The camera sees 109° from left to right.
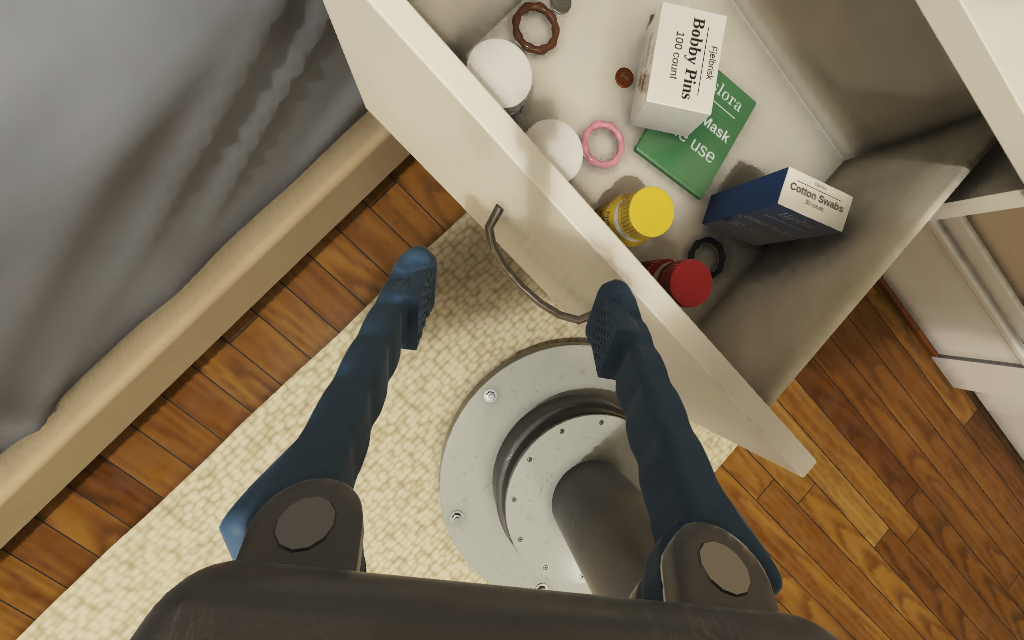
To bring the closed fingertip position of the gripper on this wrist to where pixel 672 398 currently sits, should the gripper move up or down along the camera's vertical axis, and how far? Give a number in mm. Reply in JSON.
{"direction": "down", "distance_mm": 36}

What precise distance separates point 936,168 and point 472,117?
15.40 inches

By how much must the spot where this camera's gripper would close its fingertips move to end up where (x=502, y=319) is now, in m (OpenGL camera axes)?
(-0.021, -0.010, -0.573)

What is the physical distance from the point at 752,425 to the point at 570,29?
374mm

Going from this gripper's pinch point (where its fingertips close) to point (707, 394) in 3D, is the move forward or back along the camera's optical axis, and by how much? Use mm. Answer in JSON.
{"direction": "forward", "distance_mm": 77}

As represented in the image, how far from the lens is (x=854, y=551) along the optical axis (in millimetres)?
976

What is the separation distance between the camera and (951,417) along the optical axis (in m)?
1.01

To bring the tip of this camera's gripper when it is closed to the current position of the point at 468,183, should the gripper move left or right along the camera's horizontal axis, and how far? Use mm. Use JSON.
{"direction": "left", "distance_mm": 35}

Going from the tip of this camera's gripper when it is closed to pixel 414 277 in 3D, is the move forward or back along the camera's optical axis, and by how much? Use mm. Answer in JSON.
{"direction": "back", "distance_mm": 29}

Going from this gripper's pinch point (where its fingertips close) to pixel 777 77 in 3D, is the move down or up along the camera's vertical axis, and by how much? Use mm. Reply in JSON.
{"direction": "up", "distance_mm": 248}

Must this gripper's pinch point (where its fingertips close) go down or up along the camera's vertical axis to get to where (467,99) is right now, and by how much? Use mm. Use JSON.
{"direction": "up", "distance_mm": 99}

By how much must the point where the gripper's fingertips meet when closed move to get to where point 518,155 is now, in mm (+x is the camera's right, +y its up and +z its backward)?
(2, 74, -15)

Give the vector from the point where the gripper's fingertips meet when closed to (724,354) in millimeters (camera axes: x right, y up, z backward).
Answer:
(190, -42, -156)

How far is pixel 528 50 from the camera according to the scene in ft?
1.11

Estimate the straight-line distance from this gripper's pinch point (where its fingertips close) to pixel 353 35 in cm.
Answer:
19.1

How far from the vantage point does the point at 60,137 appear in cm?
22.8

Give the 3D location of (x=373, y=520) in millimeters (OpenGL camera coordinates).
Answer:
(-273, -395, -728)

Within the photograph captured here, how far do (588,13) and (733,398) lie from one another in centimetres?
36.8

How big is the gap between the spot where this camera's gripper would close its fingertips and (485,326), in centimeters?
57.0

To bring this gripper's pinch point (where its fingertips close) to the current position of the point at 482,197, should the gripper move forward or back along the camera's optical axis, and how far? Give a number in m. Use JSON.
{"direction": "forward", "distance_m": 0.109}
